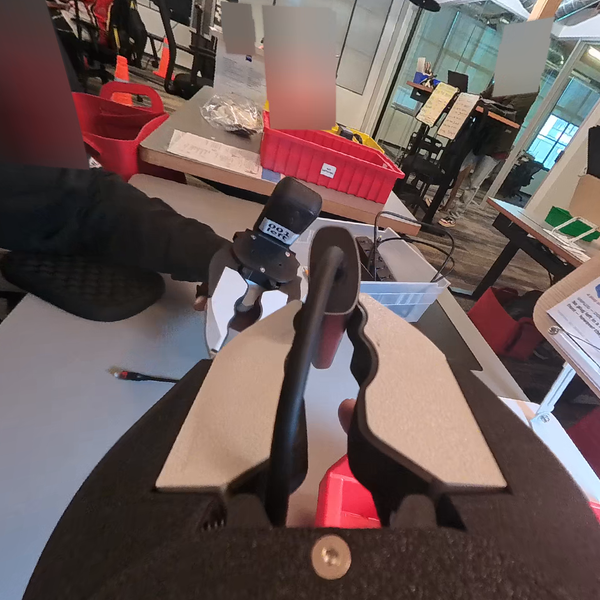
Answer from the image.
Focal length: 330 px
nearest to cam (point x=156, y=97|point x=141, y=362):
point x=141, y=362
nearest to cam (point x=508, y=131|point x=383, y=324):
point x=383, y=324
nearest to cam (point x=492, y=398|point x=497, y=264):
point x=492, y=398
distance camera to point x=358, y=539:
4.8 cm
